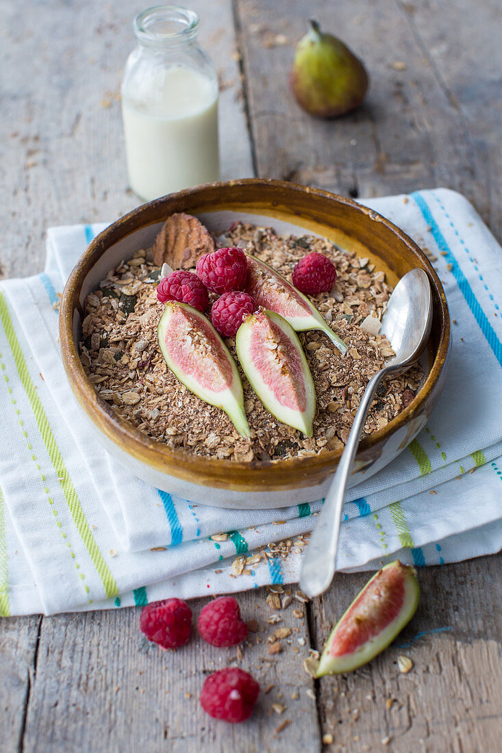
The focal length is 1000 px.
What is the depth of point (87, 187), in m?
0.623
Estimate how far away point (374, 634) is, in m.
0.404
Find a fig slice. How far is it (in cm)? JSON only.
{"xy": [201, 360], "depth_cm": 43.5}
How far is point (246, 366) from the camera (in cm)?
44.2
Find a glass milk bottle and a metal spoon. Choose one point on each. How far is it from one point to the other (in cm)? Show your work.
Glass milk bottle: pixel (170, 105), depth: about 56.3 cm
Metal spoon: pixel (406, 350), depth: about 45.3 cm
Difference in the image plane: about 18.2 cm
Depth difference = 56.3 - 45.3 = 11.0 cm
Distance = sqrt(difference in the image plane^2 + depth difference^2) = sqrt(18.2^2 + 11.0^2) = 21.3 cm
